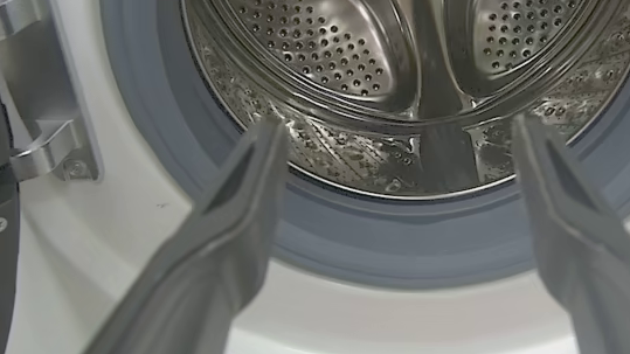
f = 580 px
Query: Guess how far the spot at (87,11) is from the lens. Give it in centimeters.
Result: 32.0
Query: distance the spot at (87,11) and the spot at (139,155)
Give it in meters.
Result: 0.091
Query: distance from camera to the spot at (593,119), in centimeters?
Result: 38.2
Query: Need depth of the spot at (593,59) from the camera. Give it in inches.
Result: 24.9
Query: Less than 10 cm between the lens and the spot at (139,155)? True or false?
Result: false
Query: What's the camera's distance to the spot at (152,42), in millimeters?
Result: 324
